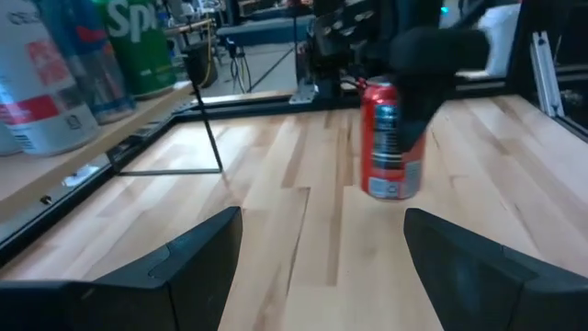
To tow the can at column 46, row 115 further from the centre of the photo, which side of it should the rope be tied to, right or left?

left

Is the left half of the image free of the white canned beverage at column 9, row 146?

no

